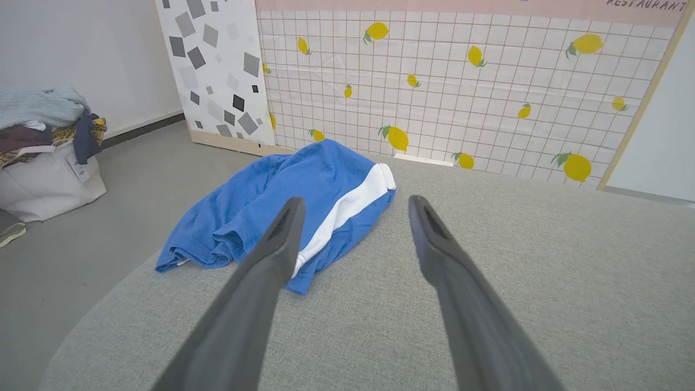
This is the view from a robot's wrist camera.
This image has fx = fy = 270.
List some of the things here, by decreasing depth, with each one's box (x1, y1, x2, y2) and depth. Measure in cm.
1. blue cloth: [73, 113, 102, 165]; 94.4 cm
2. lemon print backdrop board: [256, 0, 685, 190]; 75.7 cm
3. blue cloth: [156, 139, 395, 294]; 32.3 cm

